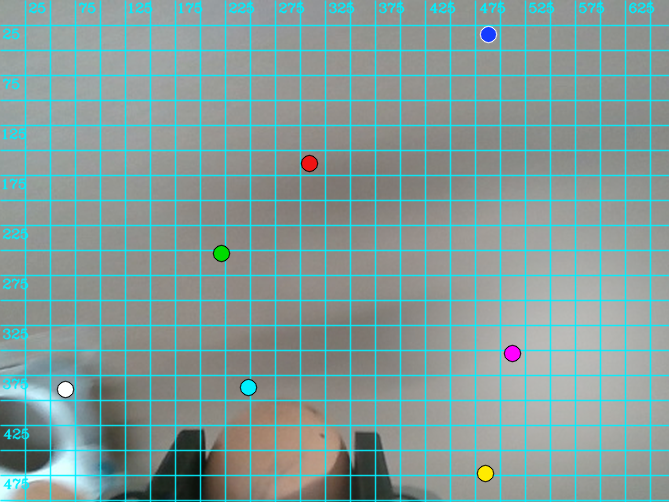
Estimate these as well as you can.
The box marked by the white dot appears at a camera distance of 23.8 centimetres.
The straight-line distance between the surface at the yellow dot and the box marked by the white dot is 22.1 centimetres.
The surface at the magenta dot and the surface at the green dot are 15.5 centimetres apart.
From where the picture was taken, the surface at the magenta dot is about 27.5 centimetres away.
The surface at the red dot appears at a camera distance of 24.1 centimetres.
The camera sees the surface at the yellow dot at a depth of 29.1 centimetres.
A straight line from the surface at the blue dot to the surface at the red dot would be 9.6 centimetres long.
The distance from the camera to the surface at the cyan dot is 26.4 centimetres.
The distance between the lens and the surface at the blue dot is 23.6 centimetres.
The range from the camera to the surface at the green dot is 24.6 centimetres.
